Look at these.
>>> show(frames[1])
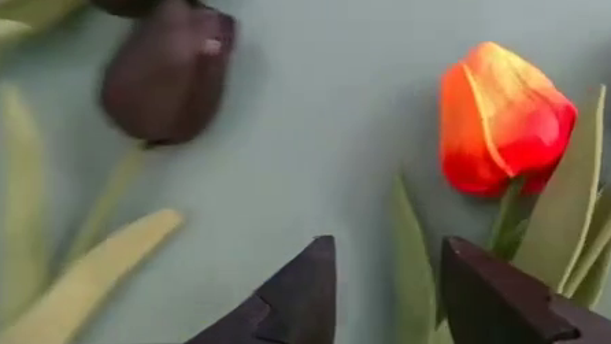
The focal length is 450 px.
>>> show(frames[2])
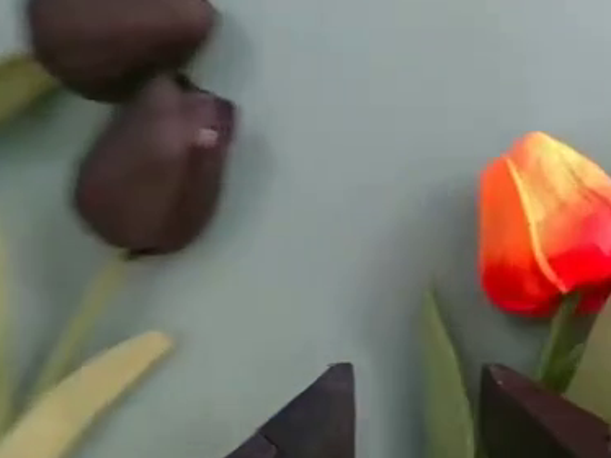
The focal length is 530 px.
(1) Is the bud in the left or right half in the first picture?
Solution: Left.
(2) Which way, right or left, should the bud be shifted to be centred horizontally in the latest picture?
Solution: Right.
